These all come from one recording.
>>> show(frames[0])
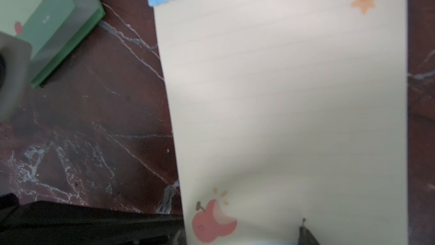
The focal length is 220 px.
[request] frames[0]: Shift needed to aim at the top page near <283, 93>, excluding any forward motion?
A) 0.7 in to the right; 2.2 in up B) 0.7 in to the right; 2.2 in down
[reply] A
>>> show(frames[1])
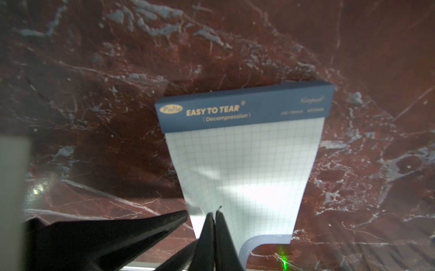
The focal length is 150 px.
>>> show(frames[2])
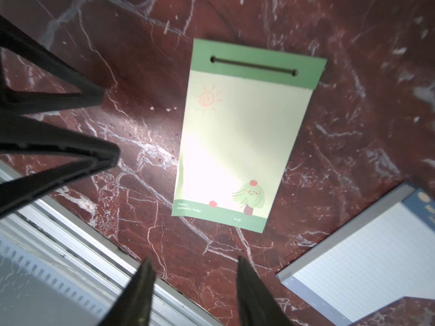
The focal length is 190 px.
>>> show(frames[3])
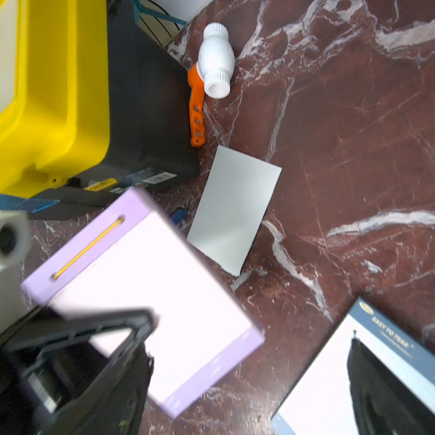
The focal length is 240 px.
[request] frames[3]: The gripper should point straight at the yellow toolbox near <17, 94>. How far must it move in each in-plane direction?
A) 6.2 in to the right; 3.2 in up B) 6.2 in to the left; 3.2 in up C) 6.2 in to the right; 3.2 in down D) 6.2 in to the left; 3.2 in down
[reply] B
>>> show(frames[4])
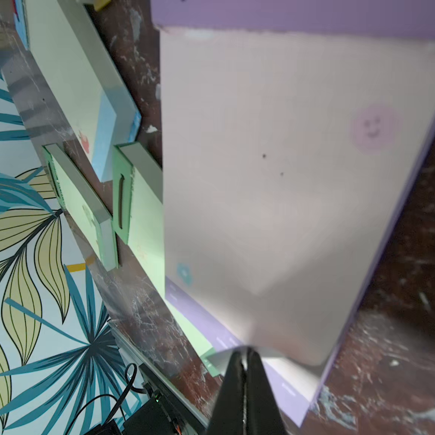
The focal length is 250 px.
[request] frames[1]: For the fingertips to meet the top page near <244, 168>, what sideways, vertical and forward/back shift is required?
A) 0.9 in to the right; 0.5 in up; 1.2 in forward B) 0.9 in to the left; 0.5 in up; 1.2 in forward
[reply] A
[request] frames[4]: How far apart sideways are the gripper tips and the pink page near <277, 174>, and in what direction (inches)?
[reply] 0.4 in to the right.
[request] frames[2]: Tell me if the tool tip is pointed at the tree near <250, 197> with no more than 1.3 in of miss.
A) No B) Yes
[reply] A
